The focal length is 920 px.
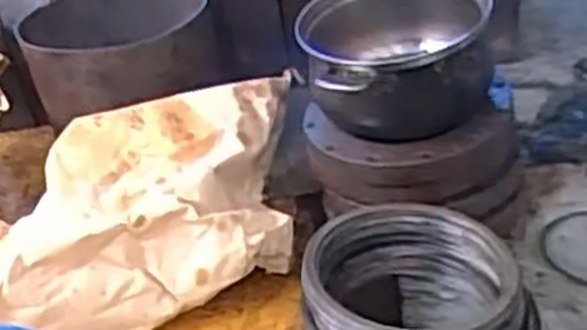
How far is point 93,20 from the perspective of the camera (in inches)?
53.17

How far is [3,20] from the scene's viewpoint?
5.172ft

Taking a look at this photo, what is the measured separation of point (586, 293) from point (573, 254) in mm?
74

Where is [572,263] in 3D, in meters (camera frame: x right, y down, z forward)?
(0.311, 0.110, 1.085)

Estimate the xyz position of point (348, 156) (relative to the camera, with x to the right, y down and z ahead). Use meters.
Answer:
(0.061, -0.010, 1.062)

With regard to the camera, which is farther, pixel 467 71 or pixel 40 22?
pixel 40 22

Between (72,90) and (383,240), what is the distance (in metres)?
0.482

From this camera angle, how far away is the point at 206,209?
1.038 metres

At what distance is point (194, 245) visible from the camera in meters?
1.050

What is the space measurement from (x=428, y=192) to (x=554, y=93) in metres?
0.422

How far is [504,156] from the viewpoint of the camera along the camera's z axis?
109.5 cm

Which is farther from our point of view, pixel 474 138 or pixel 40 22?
pixel 40 22

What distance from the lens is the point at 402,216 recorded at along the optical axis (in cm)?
104.2

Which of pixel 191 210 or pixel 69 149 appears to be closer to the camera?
pixel 191 210

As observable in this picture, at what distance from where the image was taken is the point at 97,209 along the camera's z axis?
1.041 metres

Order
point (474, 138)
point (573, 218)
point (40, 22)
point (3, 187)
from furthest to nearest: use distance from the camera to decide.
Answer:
point (3, 187) > point (40, 22) > point (573, 218) > point (474, 138)

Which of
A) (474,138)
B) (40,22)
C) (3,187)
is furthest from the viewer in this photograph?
(3,187)

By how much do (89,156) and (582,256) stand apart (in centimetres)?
59.3

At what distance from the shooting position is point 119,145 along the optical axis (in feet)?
3.721

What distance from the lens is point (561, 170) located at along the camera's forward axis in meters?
1.192

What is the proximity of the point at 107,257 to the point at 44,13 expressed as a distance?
0.448 m

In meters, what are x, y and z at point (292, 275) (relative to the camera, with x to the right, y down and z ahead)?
(-0.003, 0.133, 1.123)

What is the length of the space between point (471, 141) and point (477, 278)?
0.150 meters
